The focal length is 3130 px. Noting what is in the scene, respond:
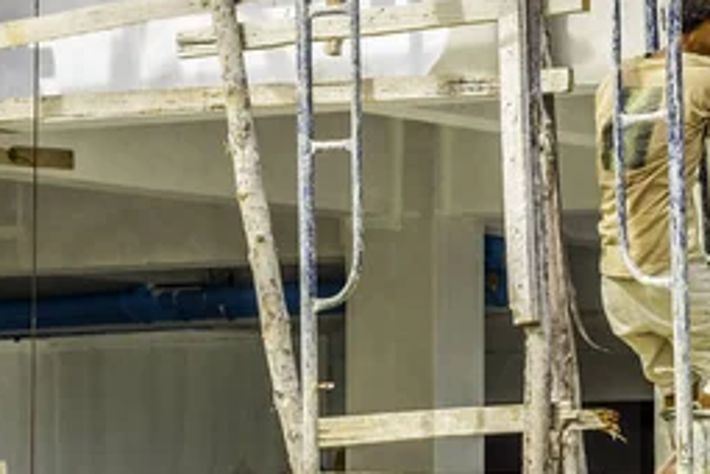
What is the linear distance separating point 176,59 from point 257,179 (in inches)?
101

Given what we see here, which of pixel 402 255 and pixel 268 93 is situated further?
pixel 402 255

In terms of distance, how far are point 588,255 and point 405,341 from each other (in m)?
4.38

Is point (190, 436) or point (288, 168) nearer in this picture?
point (288, 168)

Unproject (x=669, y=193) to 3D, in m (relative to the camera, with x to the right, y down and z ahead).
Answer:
(0.80, -0.11, 7.96)

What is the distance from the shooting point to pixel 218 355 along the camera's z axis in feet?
71.0

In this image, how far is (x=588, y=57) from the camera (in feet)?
33.3

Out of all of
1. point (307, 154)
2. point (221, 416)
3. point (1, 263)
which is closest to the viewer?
point (307, 154)

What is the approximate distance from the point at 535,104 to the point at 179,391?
489 inches

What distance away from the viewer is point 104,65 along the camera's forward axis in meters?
11.4

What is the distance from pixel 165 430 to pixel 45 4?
10.6m

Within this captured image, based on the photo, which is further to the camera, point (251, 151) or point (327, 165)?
point (327, 165)

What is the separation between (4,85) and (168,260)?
4846 millimetres

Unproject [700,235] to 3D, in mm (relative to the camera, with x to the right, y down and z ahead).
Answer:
(1040, -4, 9435)

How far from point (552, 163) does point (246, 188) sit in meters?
1.35

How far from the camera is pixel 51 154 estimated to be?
1214 centimetres

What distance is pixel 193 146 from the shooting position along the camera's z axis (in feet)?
44.8

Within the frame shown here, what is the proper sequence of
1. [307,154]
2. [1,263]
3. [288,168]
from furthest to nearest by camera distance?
[1,263] → [288,168] → [307,154]

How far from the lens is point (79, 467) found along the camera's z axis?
2197 centimetres

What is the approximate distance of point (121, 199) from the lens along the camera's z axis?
53.7 feet

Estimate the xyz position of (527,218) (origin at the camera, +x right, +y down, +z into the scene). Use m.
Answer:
(0.51, -0.05, 9.25)

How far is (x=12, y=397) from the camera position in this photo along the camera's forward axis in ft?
71.6

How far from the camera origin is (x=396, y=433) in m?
8.94
